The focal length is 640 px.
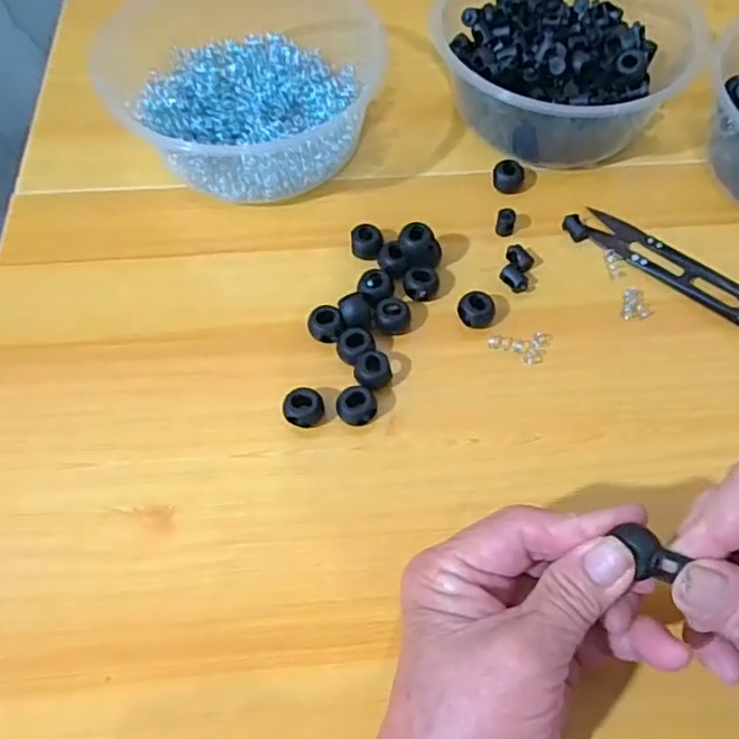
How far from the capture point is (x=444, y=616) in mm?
197

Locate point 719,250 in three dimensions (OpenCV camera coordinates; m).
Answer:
(0.182, -0.062, 0.325)

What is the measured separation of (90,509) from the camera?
272 millimetres

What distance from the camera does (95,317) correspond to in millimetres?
319

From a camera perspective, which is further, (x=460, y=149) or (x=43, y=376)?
(x=460, y=149)

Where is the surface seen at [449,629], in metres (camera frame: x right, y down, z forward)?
(0.024, 0.079, 0.192)

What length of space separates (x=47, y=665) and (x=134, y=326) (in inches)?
5.89

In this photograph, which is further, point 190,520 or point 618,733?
point 190,520

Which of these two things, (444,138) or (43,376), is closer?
(43,376)

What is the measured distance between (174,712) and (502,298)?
22.6 cm

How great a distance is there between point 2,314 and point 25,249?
0.04m

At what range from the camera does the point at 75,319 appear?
0.32 metres

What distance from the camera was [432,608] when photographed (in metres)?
0.20

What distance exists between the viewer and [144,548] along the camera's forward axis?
0.26 m

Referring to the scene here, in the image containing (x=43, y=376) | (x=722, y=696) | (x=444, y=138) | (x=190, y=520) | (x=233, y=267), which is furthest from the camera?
(x=444, y=138)

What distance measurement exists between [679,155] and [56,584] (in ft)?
1.23

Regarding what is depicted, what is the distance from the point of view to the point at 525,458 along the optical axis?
27.6 centimetres

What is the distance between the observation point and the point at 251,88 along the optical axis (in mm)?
363

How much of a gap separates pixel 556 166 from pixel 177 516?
0.27 m

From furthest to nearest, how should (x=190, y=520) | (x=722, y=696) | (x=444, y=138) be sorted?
1. (x=444, y=138)
2. (x=190, y=520)
3. (x=722, y=696)

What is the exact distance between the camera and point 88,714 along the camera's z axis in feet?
0.77

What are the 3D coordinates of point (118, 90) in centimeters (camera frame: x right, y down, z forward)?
(-12.3, -13.7, 33.2)

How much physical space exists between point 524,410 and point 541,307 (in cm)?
5.7
